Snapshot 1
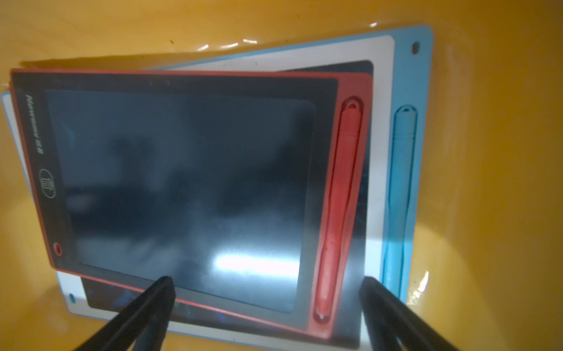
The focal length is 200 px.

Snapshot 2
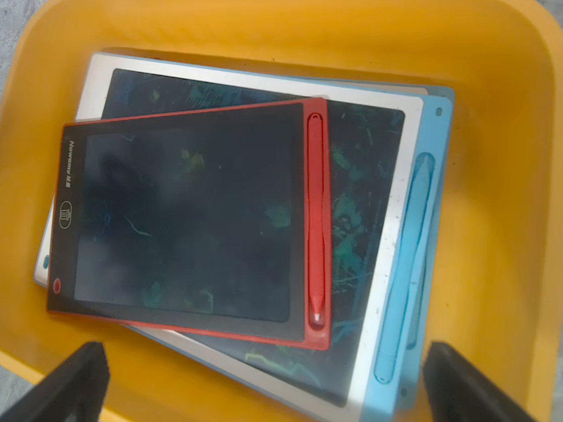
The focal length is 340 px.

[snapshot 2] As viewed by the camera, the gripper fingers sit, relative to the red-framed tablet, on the right.
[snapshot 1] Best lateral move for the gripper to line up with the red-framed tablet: left.
